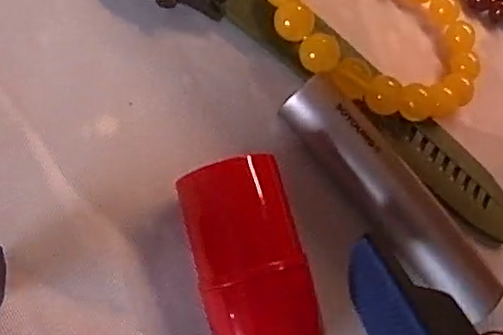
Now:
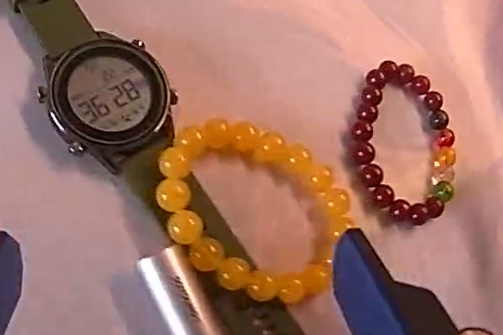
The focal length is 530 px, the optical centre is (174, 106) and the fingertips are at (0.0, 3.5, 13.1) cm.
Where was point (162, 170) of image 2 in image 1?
out of view
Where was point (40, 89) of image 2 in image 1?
out of view
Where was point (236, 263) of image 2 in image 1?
[385, 80]
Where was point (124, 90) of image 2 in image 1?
out of view
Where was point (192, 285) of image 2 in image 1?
[355, 112]
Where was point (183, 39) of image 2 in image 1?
out of view
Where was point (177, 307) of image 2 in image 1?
[347, 140]
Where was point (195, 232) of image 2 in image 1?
[333, 55]
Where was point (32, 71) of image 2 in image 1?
out of view
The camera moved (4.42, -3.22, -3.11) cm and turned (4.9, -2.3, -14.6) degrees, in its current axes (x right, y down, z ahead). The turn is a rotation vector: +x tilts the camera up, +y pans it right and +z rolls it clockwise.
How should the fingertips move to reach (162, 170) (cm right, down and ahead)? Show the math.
Match in image 1: out of view, so can't triangulate
Estimated depth ~ 18.3 cm
Right of the camera = (x - centre x) * depth / focal length = (162 - 174) * 18.3 / 530 = -0.4 cm
Down from the camera = (y - centre y) * depth / focal length = (170 - 106) * 18.3 / 530 = 2.2 cm
From the fingertips = (right, down, depth) - fingertips = (-0.4, 2.2, 18.3) - (0.0, 3.5, 13.1) = (-0.4, -1.3, 5.2) cm
Between the fingers? no
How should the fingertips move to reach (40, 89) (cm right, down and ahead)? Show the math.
Match in image 1: out of view, so can't triangulate
Estimated depth ~ 18.7 cm
Right of the camera ~ -4.9 cm
Down from the camera ~ -0.6 cm
From the fingertips = (right, down, depth) - fingertips = (-4.9, -0.6, 18.7) - (0.0, 3.5, 13.1) = (-4.9, -4.1, 5.6) cm
Between the fingers? no
